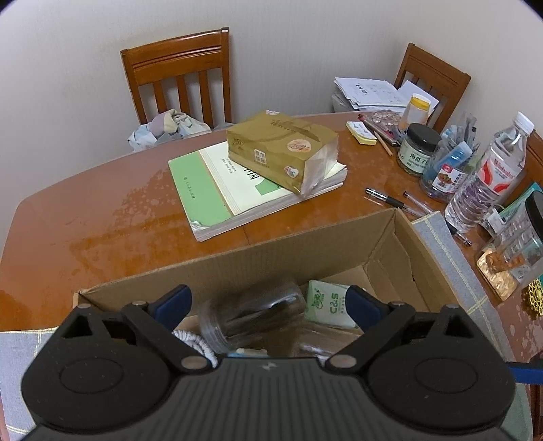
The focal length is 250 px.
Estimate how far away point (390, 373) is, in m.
0.05
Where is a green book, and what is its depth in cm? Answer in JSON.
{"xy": [210, 193], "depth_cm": 33.1}
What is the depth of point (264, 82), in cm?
93.0
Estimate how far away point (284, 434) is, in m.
0.04
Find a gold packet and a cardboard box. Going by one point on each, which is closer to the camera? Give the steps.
Gold packet: pixel (281, 151), depth ~ 29.4 cm
Cardboard box: pixel (305, 253), depth ~ 21.4 cm
Depths: 21.4 < 29.4
Closer to the camera: cardboard box
